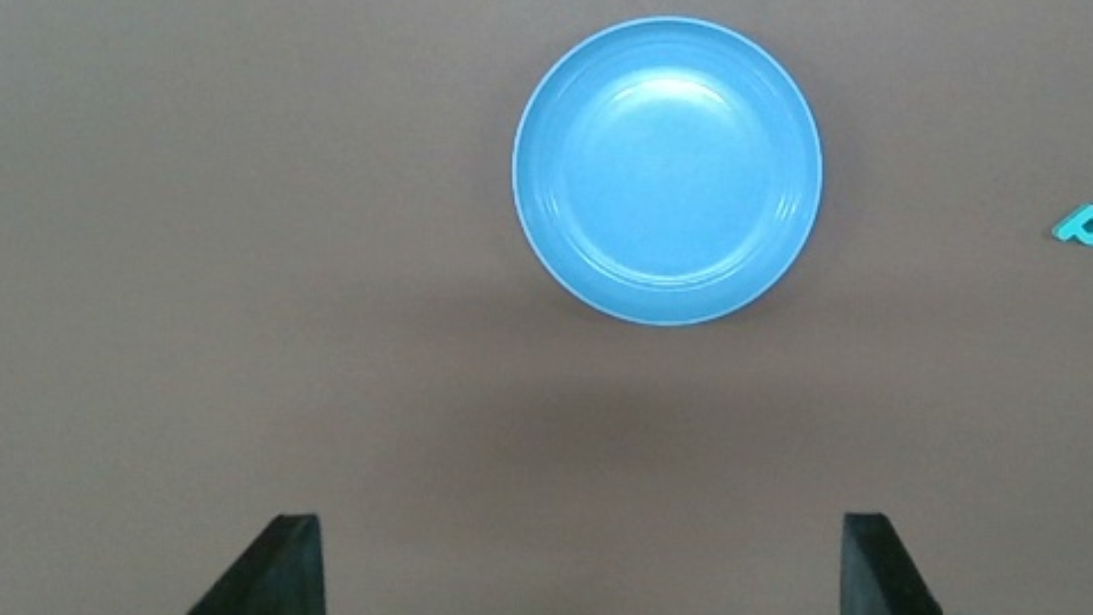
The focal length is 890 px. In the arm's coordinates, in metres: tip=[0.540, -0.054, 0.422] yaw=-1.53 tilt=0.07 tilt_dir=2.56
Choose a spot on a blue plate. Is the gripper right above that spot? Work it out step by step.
Blue plate: at (666, 158)
Spot straight below the gripper: (652, 200)
Gap right in the picture ≈ 0.009 m
Gap up in the picture ≈ 0.028 m
Picture right, in the arm's axes = (cos(yaw), sin(yaw)) = (cos(-1.53), sin(-1.53)) = (0.041, -0.999)
Picture up, in the arm's axes = (-sin(yaw), cos(yaw)) = (0.999, 0.041)
Move = gap right × picture right + gap up × picture up = 0.009 × (0.041, -0.999) + 0.028 × (0.999, 0.041) = (0.028, -0.008) m
Goal = tip + move = (0.540, -0.054) + (0.028, -0.008) = (0.568, -0.062) m
Length of the move = √(0.028² + (-0.008)²) = 0.029 m
Lined up (within 0.02 m)? 0.029 ≥ 0.02, so no
